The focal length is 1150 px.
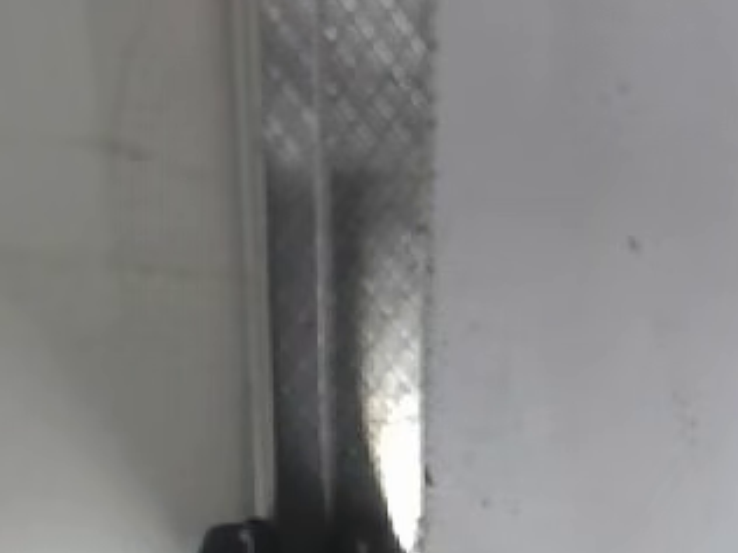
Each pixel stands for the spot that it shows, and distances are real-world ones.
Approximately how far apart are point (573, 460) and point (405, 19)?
50 millimetres

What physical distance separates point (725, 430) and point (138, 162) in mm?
68

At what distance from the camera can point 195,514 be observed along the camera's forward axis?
117mm

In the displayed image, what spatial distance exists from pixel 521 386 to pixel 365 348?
0.70 inches

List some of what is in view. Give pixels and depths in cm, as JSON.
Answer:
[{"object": "textured frame rail", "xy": [342, 138], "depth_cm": 10.3}]

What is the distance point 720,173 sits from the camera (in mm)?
115

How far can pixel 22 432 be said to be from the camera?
0.11 m

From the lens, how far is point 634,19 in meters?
0.11

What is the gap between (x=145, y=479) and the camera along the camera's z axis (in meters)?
0.11

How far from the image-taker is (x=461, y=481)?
11.8 centimetres

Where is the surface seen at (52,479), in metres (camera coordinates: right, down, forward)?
(-0.031, 0.020, 0.112)

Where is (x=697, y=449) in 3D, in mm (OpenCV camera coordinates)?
(34, 18, 125)

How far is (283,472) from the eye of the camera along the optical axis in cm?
10.9

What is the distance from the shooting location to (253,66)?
0.10 meters
